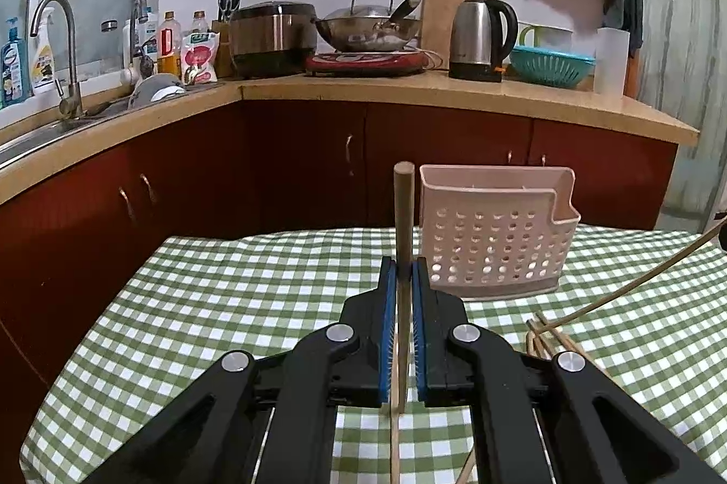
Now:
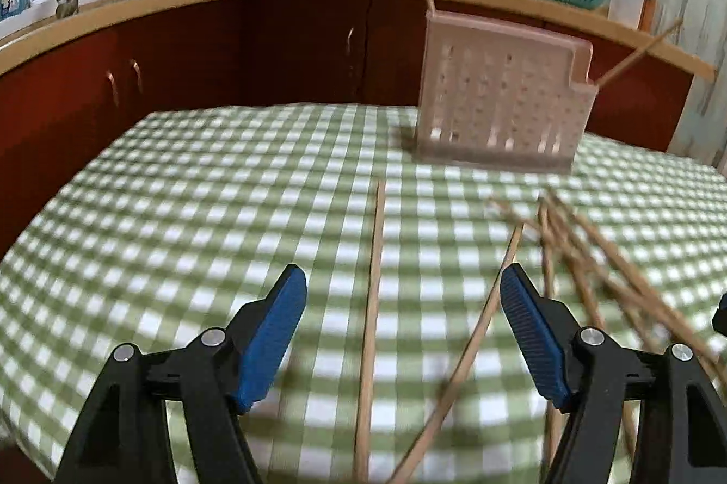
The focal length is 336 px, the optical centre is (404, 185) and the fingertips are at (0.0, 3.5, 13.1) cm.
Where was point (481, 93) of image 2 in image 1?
[474, 243]
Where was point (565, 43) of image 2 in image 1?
[547, 189]
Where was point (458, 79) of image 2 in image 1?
[453, 234]
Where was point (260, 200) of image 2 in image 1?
[290, 348]
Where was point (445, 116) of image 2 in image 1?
[443, 264]
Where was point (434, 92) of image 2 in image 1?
[432, 246]
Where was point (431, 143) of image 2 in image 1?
[431, 283]
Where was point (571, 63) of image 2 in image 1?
[553, 205]
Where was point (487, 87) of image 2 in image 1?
[479, 237]
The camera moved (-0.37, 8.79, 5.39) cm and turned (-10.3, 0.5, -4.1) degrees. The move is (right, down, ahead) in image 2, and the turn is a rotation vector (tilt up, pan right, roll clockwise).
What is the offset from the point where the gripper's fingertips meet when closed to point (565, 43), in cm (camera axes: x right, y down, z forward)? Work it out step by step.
In image 1: (547, 189)
Lens distortion: too large to triangulate
Depth by eye ≈ 26.2 cm
Right of the camera ≈ 14.7 cm
Down from the camera ≈ -12.9 cm
Offset = (right, down, depth) - fingertips = (14.7, -12.9, 26.2) - (0.0, 3.5, 13.1) = (14.7, -16.4, 13.1) cm
If I closed now, would that point be between the fingertips? no
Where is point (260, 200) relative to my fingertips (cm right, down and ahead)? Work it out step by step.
In image 1: (290, 348)
Lens distortion: too large to triangulate
Depth by eye ≈ 26.6 cm
Right of the camera ≈ -12.2 cm
Down from the camera ≈ 1.3 cm
Offset = (right, down, depth) - fingertips = (-12.2, 1.3, 26.6) - (0.0, 3.5, 13.1) = (-12.2, -2.2, 13.5) cm
If I closed now, would that point be between the fingertips? no
